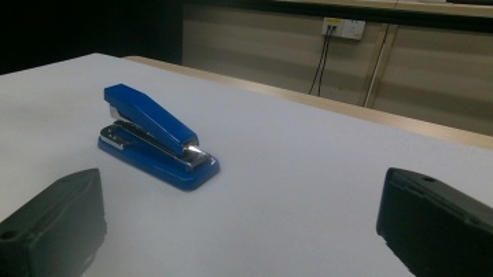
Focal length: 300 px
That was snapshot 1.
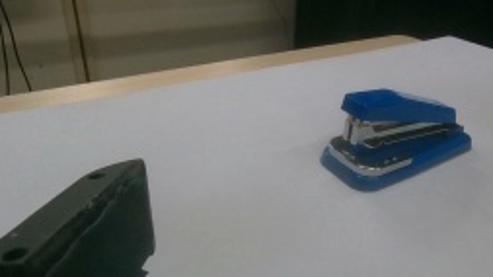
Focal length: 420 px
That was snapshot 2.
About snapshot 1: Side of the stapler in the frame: left.
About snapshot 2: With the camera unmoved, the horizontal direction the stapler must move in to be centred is left.
